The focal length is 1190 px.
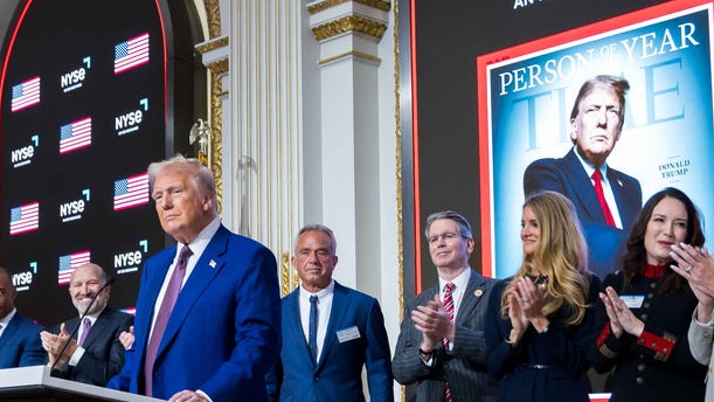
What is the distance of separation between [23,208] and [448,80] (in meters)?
3.38

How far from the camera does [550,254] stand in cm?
380

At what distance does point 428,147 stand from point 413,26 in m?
0.58

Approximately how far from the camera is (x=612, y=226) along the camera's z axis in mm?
4470

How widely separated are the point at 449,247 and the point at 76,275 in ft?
6.26

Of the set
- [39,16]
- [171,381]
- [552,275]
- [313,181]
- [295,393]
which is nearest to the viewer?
[171,381]

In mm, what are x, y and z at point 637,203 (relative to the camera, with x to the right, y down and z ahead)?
(1002, 14, 4391)

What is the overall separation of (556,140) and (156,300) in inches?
89.7

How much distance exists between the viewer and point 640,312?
139 inches

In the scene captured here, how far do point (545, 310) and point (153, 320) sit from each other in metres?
1.38

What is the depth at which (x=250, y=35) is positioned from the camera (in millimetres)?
5953

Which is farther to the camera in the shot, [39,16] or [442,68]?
[39,16]

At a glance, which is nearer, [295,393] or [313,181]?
[295,393]

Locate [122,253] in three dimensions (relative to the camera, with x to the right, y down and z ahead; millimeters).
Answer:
(-1317, 290, 6583)

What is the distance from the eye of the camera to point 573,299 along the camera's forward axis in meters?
3.75

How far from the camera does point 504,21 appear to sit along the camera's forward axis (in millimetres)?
5029

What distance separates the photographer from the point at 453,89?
5153 millimetres

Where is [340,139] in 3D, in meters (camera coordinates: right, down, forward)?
(-0.08, -0.28, 5.57)

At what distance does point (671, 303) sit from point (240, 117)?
2.97m

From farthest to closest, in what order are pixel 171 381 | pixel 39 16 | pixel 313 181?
1. pixel 39 16
2. pixel 313 181
3. pixel 171 381

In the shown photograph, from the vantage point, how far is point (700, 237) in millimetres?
3672

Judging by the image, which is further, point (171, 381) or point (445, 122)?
point (445, 122)

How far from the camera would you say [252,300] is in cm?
272
